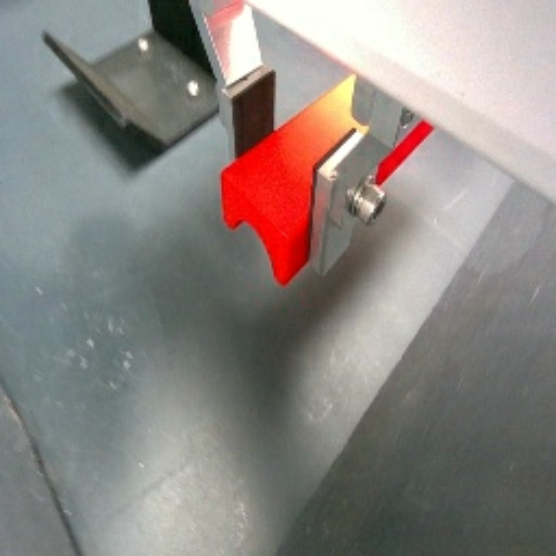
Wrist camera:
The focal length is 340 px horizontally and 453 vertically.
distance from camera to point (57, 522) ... 0.145 m
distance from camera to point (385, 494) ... 0.133 m
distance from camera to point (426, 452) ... 0.136 m
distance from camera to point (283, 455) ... 0.169 m
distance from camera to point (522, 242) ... 0.195 m
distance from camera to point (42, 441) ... 0.169 m
